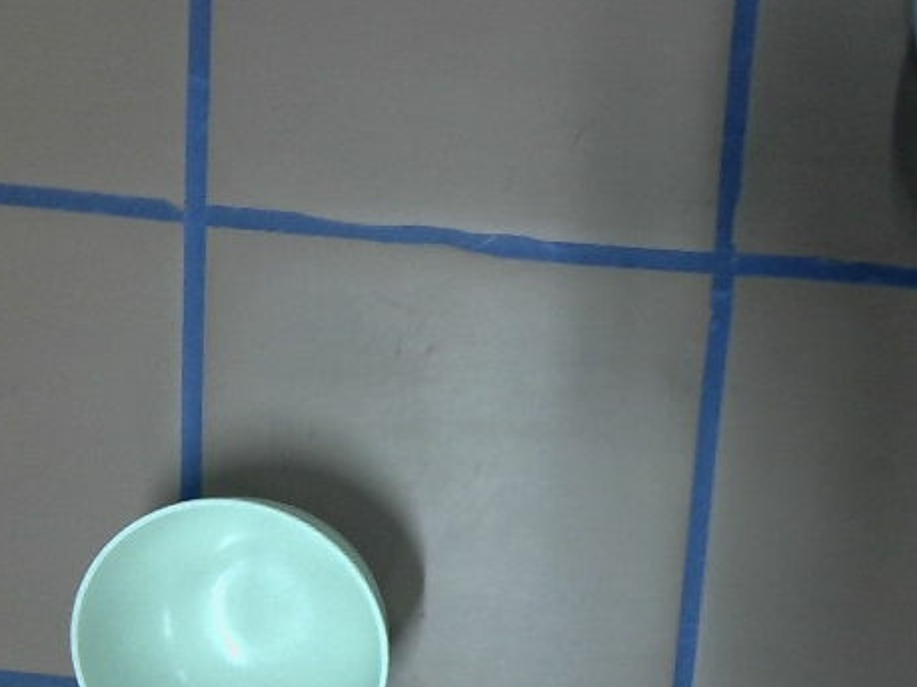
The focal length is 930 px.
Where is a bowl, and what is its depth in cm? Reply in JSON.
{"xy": [230, 632], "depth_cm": 44.7}
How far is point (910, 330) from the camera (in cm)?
43.1
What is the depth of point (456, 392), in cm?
43.7
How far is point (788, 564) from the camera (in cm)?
44.9
